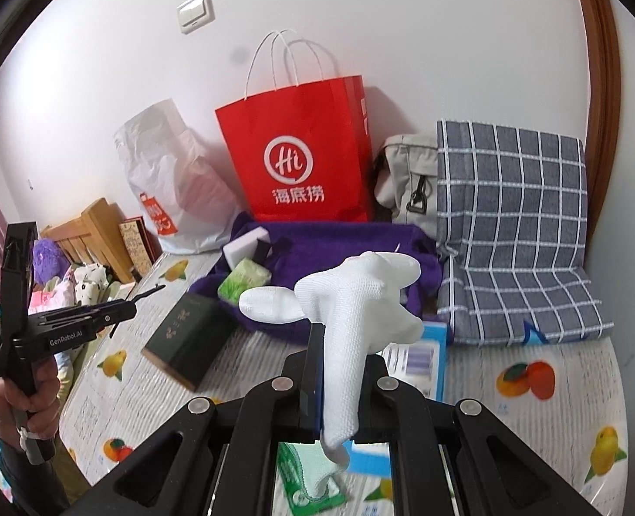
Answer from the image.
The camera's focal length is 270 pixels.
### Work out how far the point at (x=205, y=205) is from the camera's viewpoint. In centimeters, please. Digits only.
47.5

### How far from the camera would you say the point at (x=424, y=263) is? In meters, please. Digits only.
0.344

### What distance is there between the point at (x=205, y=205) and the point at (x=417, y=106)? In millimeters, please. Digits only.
432

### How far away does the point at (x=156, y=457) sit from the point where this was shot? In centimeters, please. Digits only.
4.3

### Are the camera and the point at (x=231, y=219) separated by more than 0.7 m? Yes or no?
No

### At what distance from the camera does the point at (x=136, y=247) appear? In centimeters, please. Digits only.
84.0

